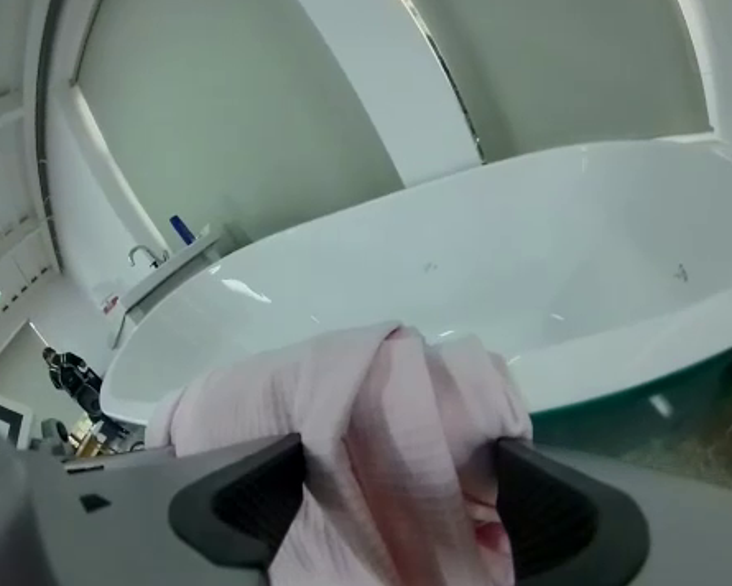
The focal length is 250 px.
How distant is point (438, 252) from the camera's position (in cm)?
65.8

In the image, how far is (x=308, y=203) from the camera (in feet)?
3.161

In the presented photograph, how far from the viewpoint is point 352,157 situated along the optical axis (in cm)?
80.2

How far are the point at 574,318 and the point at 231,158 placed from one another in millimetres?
1358

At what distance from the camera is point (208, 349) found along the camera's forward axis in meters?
0.713

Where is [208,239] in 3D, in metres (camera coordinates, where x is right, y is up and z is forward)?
(-0.680, 0.237, 0.986)

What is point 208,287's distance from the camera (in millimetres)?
791

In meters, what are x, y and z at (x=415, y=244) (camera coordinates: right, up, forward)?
(0.136, 0.137, 0.676)

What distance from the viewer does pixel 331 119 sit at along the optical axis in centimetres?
74.6

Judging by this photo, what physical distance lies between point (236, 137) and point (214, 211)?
1.357ft

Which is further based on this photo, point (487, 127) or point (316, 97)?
point (316, 97)

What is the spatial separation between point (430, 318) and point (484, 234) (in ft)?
0.954

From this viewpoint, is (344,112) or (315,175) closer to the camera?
(344,112)

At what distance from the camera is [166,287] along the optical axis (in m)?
0.827

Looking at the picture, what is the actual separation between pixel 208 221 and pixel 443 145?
47.36 inches

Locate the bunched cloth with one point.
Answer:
(390, 456)

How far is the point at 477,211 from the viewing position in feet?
1.894

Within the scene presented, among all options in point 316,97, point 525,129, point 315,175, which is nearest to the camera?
point 525,129
